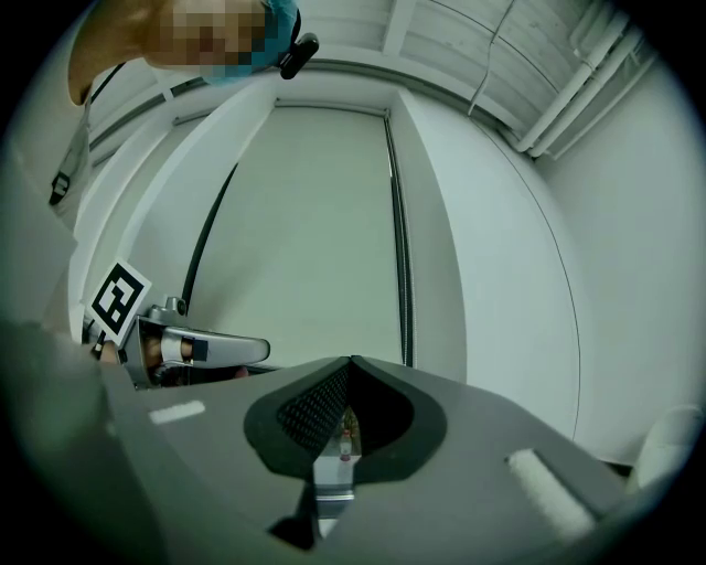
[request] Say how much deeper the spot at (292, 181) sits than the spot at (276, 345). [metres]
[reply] about 0.156m
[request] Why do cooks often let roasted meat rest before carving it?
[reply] Resting helps the meat keep more of its juices when it is cut.
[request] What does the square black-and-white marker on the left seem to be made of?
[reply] a flat printed card or sheet
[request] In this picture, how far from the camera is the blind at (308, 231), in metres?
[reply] about 0.535m
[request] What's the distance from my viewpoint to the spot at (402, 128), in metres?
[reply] about 0.623m
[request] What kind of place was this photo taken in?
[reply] an indoor room with pale walls
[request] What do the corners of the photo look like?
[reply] They are dark, as the wide-angle lens leaves a rounded view.
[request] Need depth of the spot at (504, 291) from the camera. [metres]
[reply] about 0.323m
